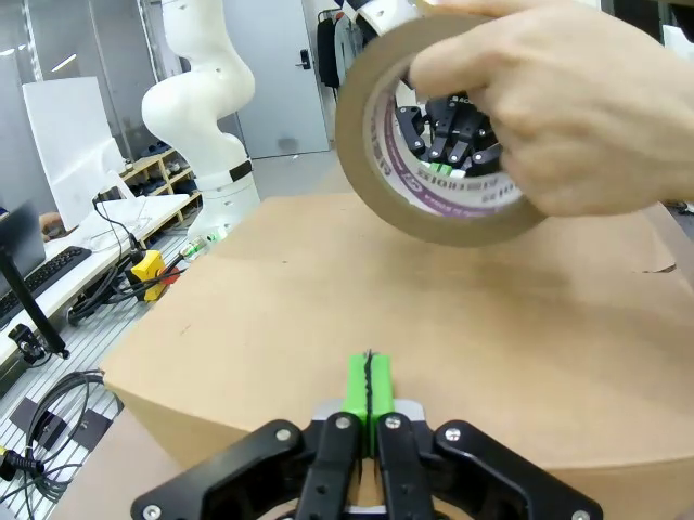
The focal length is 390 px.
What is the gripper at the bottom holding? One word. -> Nothing
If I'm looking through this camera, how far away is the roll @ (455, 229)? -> The camera depth at the roll @ (455, 229) is 7.6 inches.
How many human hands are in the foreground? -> There is one human hand in the foreground.
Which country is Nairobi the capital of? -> Kenya
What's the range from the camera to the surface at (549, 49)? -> The surface at (549, 49) lies at roughly 4.3 inches from the camera.
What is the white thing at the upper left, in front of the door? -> A robot arm
